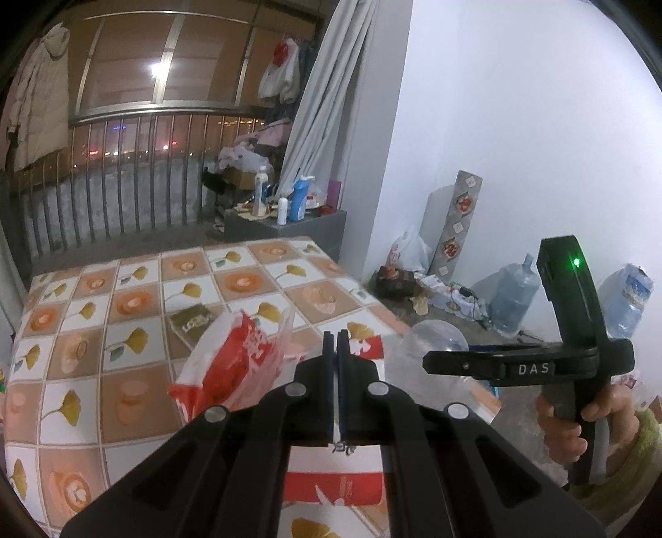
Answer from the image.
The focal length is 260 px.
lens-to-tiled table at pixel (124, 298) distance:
307 millimetres
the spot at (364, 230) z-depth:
1379 millimetres
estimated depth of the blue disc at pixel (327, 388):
can't see any blue disc
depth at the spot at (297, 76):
1382 millimetres
